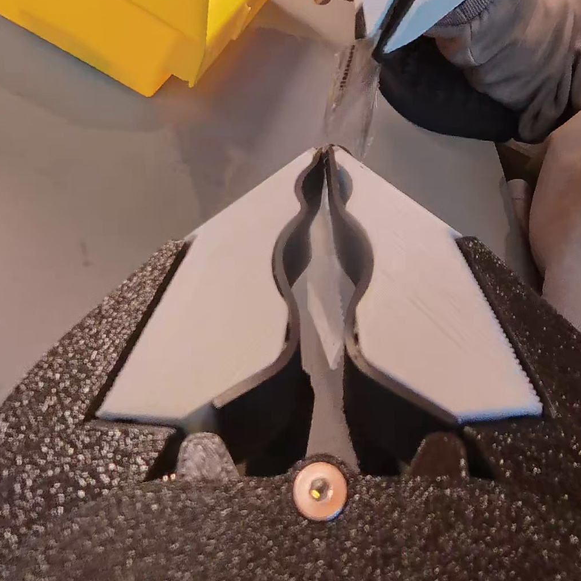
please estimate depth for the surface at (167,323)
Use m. I'd estimate 0.082 m.
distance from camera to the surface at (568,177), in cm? It's roughly 30.9 cm from the lens.
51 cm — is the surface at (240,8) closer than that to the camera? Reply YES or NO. YES
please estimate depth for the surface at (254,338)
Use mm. Maybe 79 mm.
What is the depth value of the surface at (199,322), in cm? I'd estimate 8.2 cm.
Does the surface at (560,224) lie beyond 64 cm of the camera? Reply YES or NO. NO
